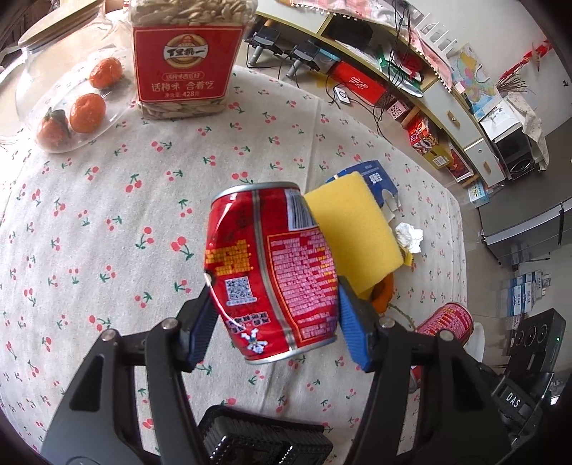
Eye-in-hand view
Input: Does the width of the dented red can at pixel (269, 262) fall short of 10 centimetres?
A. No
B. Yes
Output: B
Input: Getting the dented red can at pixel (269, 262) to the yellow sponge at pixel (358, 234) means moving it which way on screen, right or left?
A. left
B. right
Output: B
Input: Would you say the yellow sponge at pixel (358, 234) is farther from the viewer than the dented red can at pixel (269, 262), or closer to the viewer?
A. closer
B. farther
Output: B
